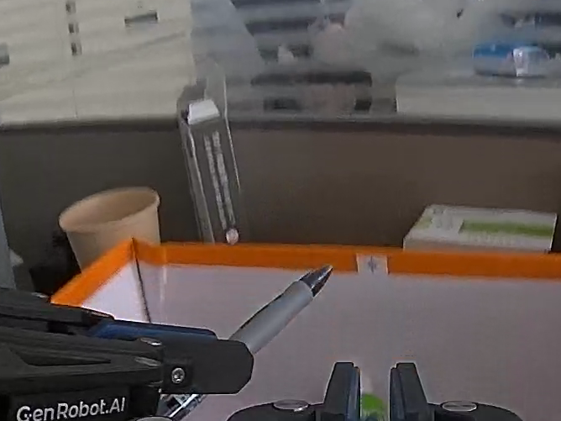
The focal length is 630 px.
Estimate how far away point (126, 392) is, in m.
0.139
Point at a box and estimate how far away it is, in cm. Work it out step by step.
Pixel: (443, 225)
Edge pixels: (412, 227), (554, 230)
Span in the image = √((554 − 412)² + (230 − 227)²) = 142 px
Physical span ≈ 9.3 cm
Distance from the camera = focal length × physical span ÷ span in the image = 630 × 9.3 ÷ 142 = 41.3 cm
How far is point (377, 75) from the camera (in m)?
0.425
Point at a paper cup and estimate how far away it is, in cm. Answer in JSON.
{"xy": [136, 218], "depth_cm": 40.2}
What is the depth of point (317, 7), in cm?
42.0
